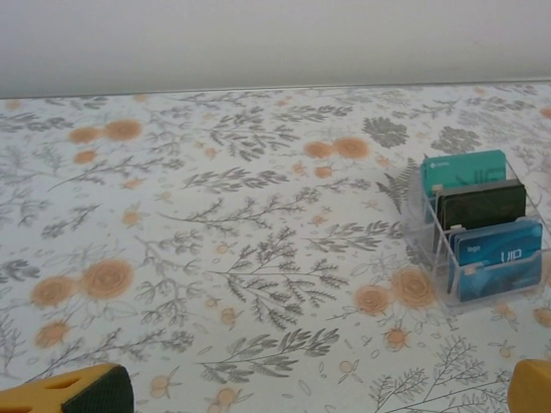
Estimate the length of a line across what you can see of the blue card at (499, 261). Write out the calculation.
Real size ≈ 5.7 cm
Opposite edges: (493, 226), (505, 290)
Size in pixels = √((505 − 493)² + (290 − 226)²) = 65 px
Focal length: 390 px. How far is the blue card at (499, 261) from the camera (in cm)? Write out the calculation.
Depth = focal length × real size ÷ size in pixels = 390 × 5.7 ÷ 65 = 34.2 cm
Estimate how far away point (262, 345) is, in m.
0.30
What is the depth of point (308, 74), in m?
0.58
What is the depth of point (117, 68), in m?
0.52
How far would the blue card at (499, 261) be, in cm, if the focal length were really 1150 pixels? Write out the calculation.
Depth = focal length × real size ÷ size in pixels = 1150 × 5.7 ÷ 65 = 100.8 cm
